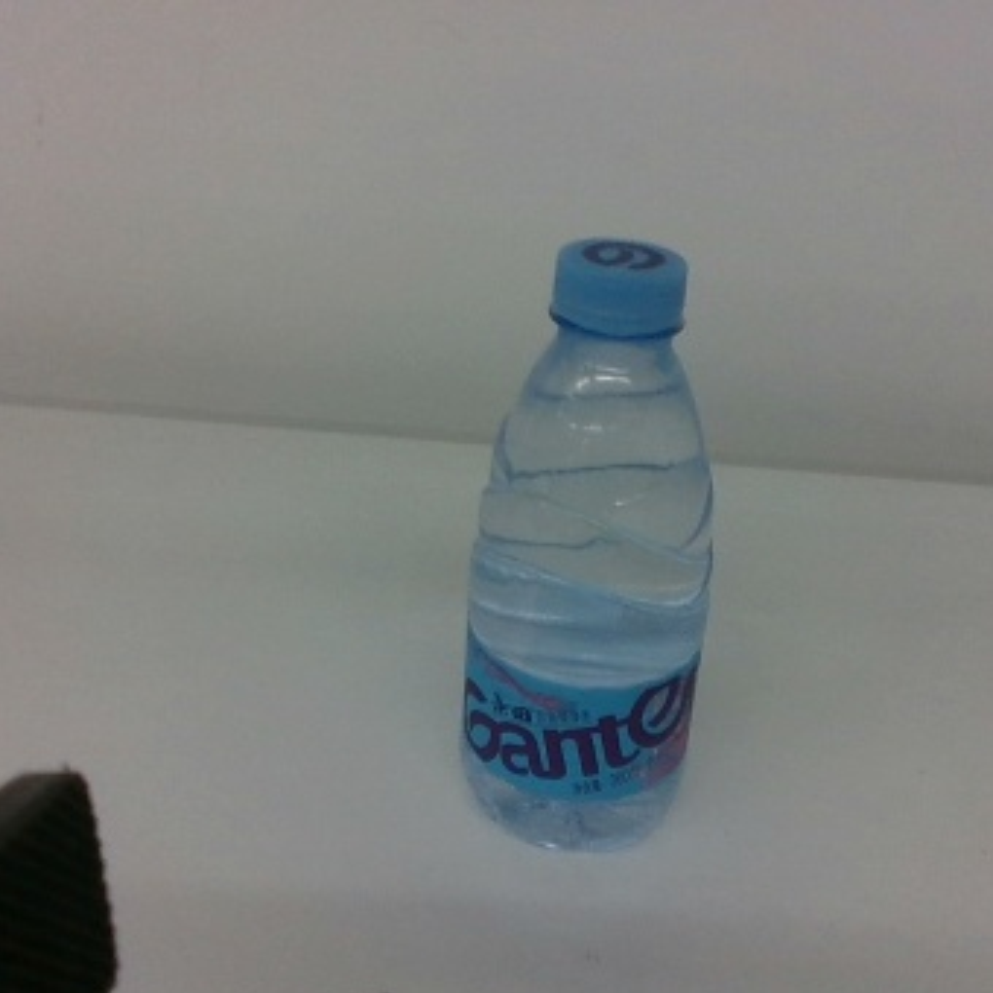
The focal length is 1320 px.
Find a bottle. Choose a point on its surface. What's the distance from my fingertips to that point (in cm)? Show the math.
Where the fingertips would meet: at (599, 888), depth ≈ 11.9 cm
Bottle: at (591, 550), depth ≈ 32.9 cm
Forward = object depth - fingertip depth = 32.9 - 11.9 = 21.0 cm
Right of the fingertips ≈ 1.1 cm
Down from the fingertips ≈ -2.8 cm
Total distance = √(forward² + right² + down²) = √(21.0² + 1.1² + (-2.8)²) = 21.2 cm
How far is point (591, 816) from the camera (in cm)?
36.7
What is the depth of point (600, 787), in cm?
35.6
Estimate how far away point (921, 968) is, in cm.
35.6
